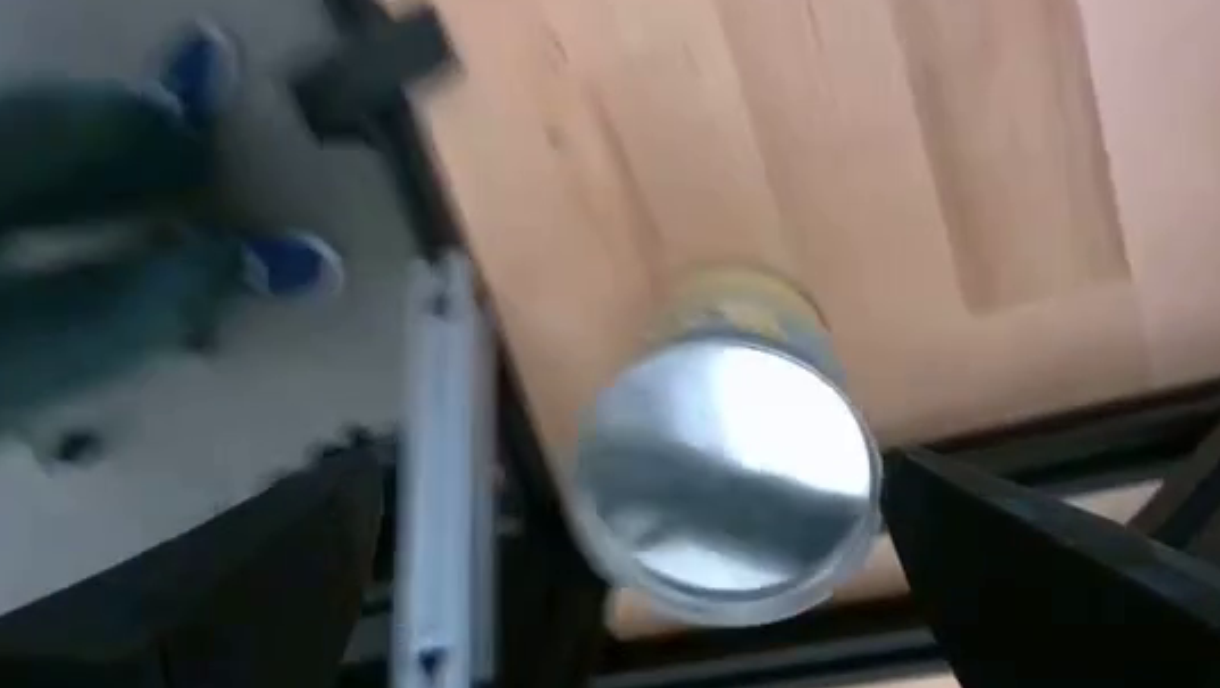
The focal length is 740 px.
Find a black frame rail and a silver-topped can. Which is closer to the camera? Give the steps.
Black frame rail: pixel (515, 438), depth: about 27.7 cm
Silver-topped can: pixel (727, 474), depth: about 15.7 cm
Comparison: 15.7 < 27.7
Answer: silver-topped can
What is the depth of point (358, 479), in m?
0.095
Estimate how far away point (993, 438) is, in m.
0.237
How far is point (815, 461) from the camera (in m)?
0.153
